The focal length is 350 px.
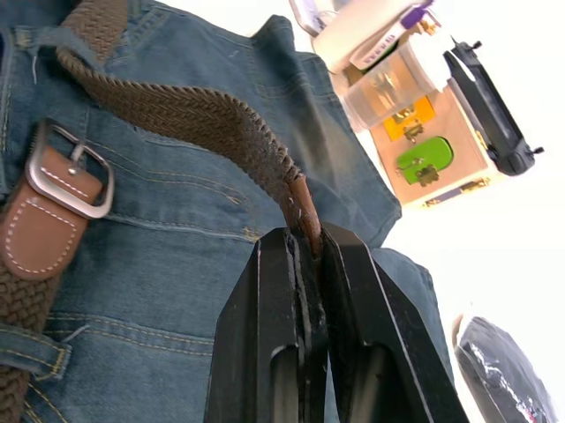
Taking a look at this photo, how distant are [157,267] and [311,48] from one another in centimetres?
45.4

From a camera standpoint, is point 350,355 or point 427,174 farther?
point 427,174

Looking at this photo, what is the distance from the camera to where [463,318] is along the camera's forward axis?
48.9 centimetres

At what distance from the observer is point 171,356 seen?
18.2 centimetres

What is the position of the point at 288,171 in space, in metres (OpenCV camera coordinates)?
(0.002, -0.010, 0.089)

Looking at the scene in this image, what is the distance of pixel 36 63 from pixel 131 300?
4.94 inches

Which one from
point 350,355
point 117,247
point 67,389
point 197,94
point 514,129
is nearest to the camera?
point 350,355

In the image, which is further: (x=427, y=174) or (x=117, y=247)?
(x=427, y=174)

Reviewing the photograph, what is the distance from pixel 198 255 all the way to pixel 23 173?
0.329 feet

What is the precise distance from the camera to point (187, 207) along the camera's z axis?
224 millimetres

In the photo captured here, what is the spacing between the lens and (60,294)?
0.15 meters

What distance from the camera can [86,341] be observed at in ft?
0.51

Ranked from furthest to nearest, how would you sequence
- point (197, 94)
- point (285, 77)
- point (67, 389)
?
point (285, 77) → point (67, 389) → point (197, 94)

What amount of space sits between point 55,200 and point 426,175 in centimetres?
47.4

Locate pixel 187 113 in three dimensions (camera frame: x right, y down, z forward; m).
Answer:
(-0.031, -0.032, 0.113)

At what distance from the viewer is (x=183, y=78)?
0.29 meters

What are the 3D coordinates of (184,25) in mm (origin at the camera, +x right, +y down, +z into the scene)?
(-89, -171, 314)

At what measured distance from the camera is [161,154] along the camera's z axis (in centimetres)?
23.1

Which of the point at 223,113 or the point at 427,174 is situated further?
the point at 427,174

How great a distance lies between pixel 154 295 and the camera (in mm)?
187

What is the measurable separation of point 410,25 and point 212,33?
29.3 cm

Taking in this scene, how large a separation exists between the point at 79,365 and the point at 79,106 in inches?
5.26

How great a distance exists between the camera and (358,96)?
19.58 inches
